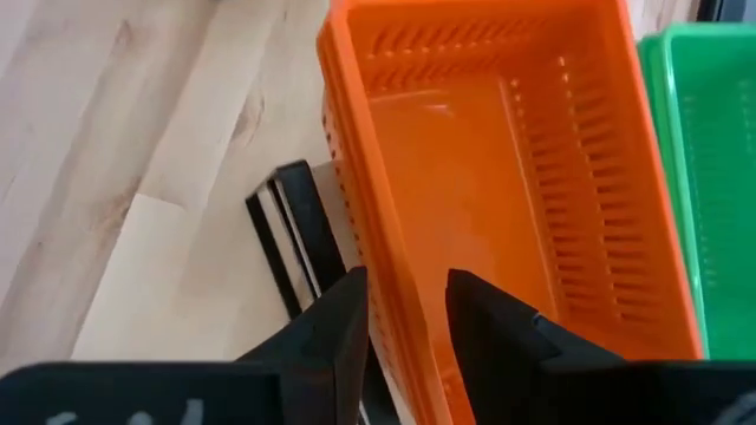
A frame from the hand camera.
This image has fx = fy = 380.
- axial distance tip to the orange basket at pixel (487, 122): 4 inches
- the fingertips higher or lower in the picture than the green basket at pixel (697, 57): lower
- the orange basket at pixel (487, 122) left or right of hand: right
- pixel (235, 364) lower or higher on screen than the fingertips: lower
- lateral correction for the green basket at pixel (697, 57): right
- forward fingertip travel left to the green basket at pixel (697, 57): 4 inches
